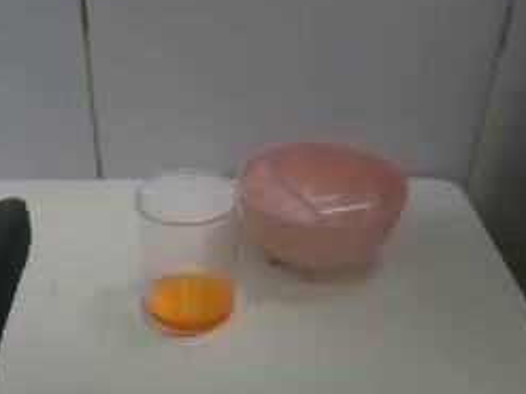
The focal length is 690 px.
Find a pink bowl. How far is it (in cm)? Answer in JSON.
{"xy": [322, 190], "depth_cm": 66.4}
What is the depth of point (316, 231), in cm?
54.4
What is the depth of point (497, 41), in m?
0.67
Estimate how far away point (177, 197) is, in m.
0.56
